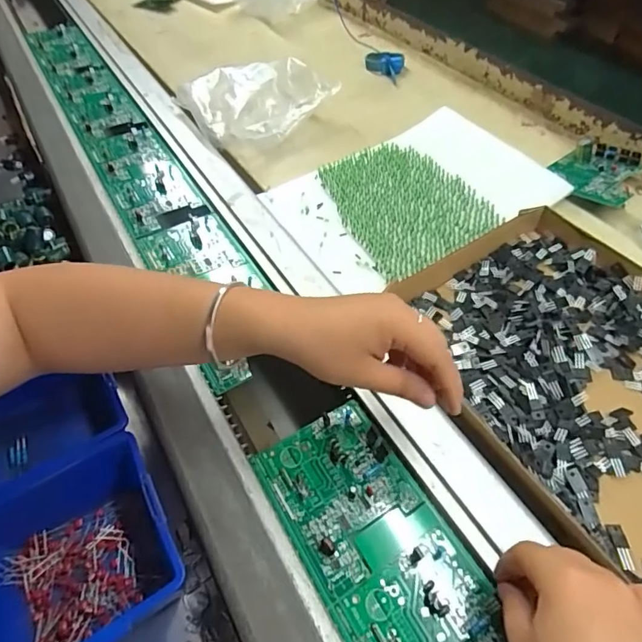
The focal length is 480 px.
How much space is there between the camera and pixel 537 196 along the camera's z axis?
1.713 feet

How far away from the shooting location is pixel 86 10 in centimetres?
98.6

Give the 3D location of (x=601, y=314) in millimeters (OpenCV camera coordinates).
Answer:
(258, -8, 437)

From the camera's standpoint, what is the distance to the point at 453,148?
1.876 ft

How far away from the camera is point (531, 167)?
0.529m

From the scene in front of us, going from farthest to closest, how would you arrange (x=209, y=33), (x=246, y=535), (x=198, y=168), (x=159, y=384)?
(x=209, y=33), (x=198, y=168), (x=159, y=384), (x=246, y=535)

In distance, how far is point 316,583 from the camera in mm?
324

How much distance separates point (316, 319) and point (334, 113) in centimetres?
51.6

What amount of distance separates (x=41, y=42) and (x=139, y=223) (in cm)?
62.8

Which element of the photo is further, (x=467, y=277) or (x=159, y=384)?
(x=467, y=277)

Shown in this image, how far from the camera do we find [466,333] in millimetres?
435

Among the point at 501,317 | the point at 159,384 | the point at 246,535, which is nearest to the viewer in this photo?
the point at 246,535

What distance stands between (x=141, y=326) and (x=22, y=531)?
18.7 centimetres

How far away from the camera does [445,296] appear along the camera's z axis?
1.537ft

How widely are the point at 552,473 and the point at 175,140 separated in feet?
1.947

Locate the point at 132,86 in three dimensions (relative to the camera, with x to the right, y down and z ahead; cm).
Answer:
(-30.4, -38.2, 74.7)

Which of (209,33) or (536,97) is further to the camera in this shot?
(209,33)

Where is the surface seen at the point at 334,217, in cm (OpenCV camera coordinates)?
(1.6, -12.0, 53.8)

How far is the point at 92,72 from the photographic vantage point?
78.9cm

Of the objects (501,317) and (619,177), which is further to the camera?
(619,177)

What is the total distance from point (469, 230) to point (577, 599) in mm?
357

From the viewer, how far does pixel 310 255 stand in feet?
1.630
